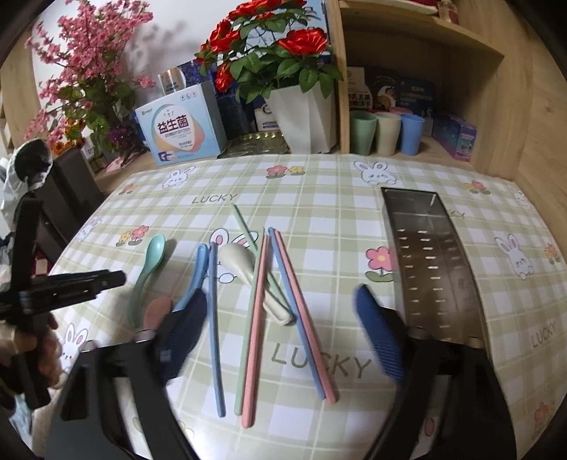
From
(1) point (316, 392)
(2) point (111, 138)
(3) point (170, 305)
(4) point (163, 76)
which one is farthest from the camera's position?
(2) point (111, 138)

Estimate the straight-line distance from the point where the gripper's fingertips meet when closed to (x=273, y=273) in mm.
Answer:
128

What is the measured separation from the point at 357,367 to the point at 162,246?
301mm

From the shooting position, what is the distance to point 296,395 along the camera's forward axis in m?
0.155

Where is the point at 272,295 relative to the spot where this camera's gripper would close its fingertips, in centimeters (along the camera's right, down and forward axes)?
(-0.9, 2.9, 10.1)

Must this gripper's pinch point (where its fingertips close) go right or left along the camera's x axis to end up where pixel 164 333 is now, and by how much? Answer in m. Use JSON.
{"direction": "left", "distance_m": 0.047}

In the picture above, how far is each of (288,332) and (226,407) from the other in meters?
0.099

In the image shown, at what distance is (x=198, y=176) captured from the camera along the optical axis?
48.0cm

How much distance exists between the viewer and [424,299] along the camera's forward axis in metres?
0.197

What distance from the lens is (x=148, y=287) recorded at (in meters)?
0.263

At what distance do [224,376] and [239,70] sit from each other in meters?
0.441

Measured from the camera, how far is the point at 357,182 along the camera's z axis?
37.2 centimetres

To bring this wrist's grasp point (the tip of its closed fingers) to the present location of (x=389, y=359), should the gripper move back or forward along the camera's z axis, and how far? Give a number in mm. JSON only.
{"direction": "back", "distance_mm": 61}

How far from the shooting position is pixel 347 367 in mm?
166

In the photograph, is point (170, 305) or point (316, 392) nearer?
point (316, 392)

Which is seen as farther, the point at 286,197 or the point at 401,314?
the point at 286,197

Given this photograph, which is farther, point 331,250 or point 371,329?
point 331,250

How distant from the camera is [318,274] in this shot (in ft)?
0.809

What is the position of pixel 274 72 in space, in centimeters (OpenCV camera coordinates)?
(-1.1, -30.9, 33.3)

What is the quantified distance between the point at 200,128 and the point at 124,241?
392 millimetres

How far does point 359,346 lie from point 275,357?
80 millimetres

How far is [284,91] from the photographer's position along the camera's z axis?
0.376 meters

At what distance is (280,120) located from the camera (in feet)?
1.502

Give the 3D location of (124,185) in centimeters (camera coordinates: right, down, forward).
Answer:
(-49.5, -15.8, 55.7)

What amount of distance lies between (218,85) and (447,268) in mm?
525

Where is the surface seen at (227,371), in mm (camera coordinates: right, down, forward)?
(-51, 132, 178)

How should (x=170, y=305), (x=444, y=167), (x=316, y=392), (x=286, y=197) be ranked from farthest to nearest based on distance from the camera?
1. (x=444, y=167)
2. (x=286, y=197)
3. (x=170, y=305)
4. (x=316, y=392)
